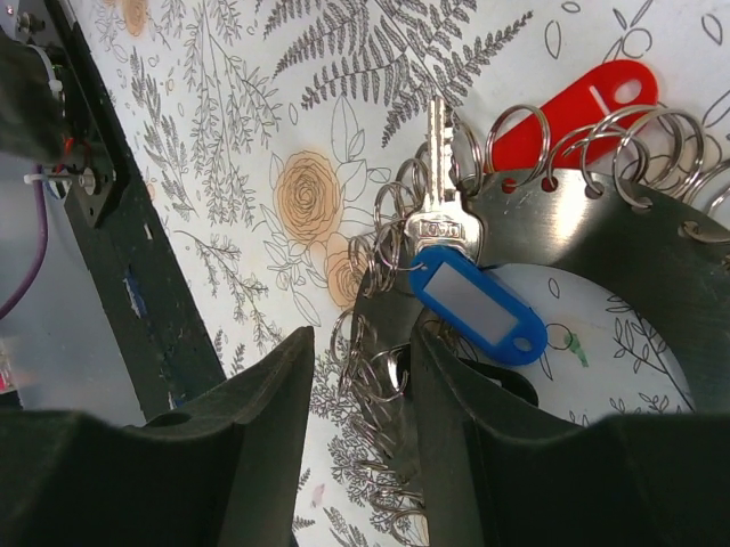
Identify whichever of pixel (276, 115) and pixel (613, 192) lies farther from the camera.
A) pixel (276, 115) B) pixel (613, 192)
A
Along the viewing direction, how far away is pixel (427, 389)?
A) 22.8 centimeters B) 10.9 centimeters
B
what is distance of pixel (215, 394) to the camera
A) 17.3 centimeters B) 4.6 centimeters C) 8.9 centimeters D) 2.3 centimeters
C
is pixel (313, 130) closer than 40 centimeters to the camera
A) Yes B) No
A
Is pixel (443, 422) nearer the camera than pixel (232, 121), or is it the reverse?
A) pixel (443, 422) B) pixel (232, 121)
A
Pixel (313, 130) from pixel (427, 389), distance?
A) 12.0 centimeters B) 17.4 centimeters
A
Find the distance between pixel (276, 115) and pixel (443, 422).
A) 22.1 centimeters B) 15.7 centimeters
B
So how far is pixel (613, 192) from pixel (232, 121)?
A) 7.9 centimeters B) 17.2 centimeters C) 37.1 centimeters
B
